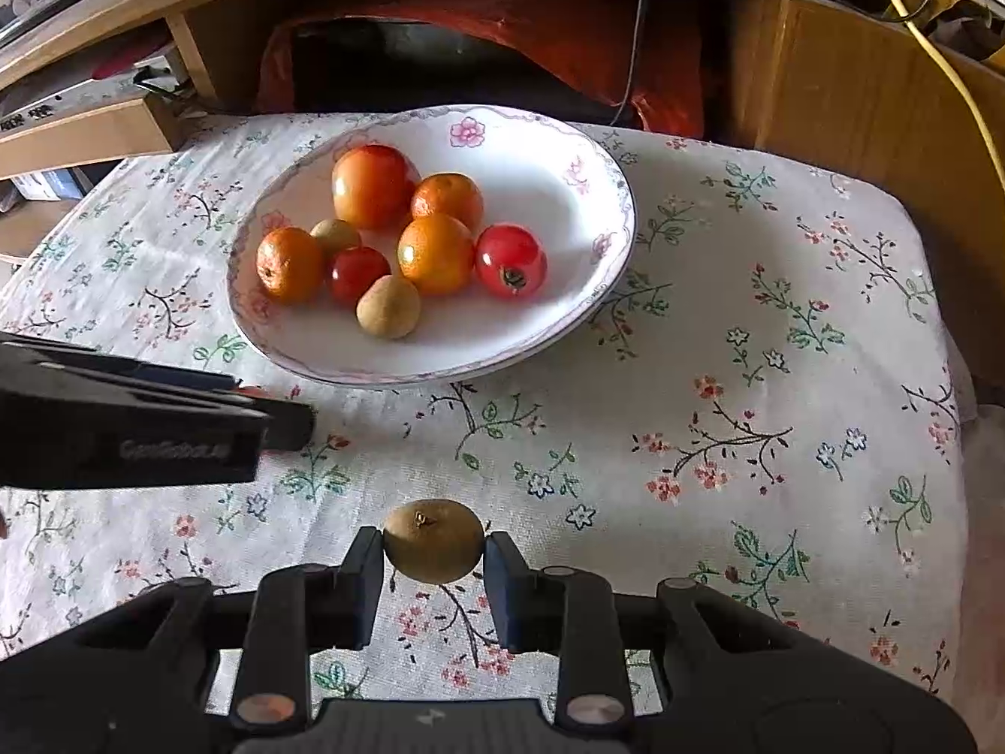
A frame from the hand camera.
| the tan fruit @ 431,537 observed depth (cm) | 13.6 |
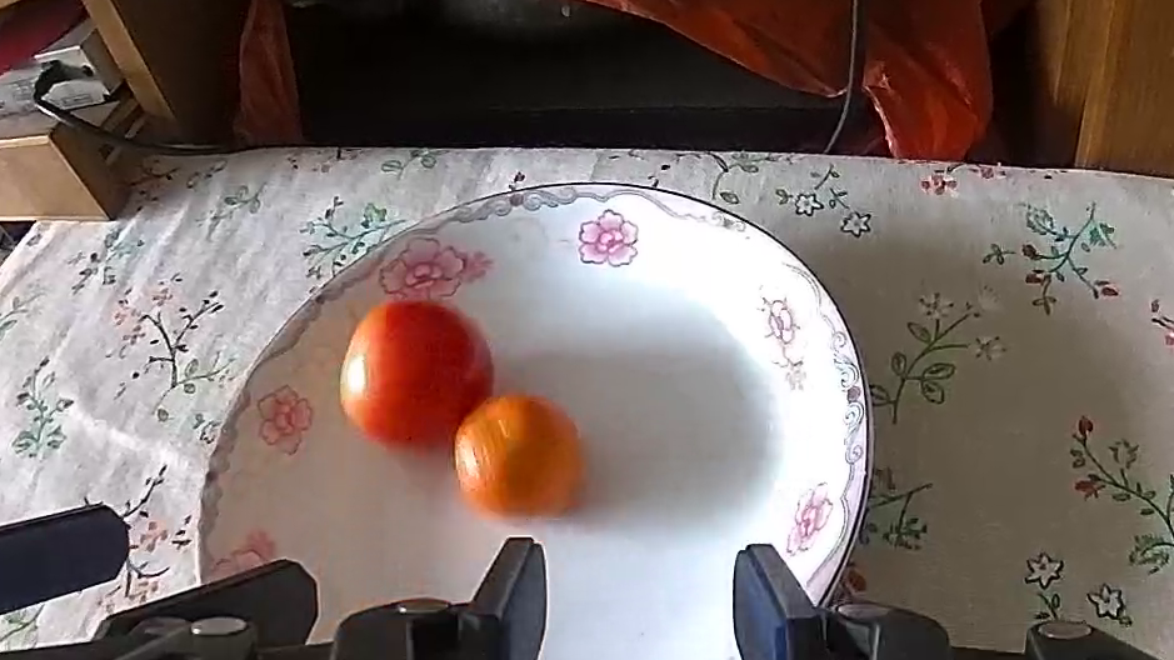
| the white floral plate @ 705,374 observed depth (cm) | 26.1 |
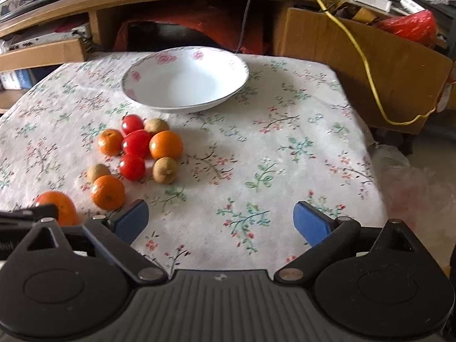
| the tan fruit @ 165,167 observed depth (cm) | 22.2 |
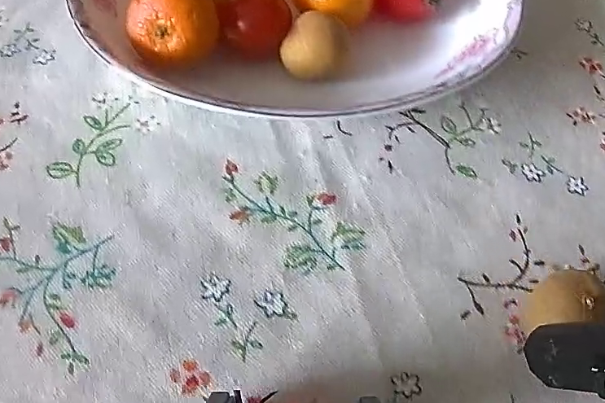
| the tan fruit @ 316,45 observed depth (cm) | 20.4 |
